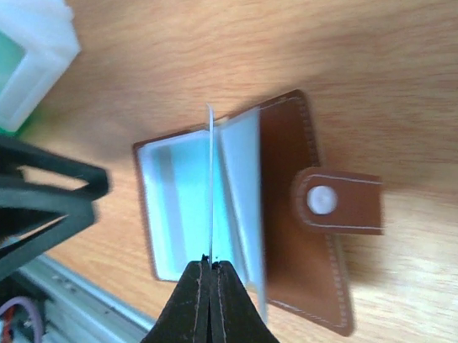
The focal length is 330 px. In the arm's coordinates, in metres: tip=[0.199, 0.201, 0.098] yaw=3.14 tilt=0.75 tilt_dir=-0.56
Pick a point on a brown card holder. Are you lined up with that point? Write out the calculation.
Brown card holder: at (306, 267)
Spot straight below the gripper: (322, 216)
Error right in the picture ~ -0.001 m
Error up in the picture ~ -0.022 m
Picture right, in the arm's axes = (cos(yaw), sin(yaw)) = (cos(3.14), sin(3.14)) = (-1.000, 0.002)
Picture up, in the arm's axes = (-sin(yaw), cos(yaw)) = (-0.002, -1.000)
Move = error right * picture right + error up * picture up = -0.001 * (-1.000, 0.002) + (-0.022) * (-0.002, -1.000) = (0.001, 0.022) m
Goal = tip + move = (0.199, 0.201) + (0.001, 0.022) = (0.200, 0.223) m
Distance to move = sqrt(0.001**2 + 0.022**2) = 0.022 m
Lined up (within 0.02 m)? 0.022 >= 0.02, so no
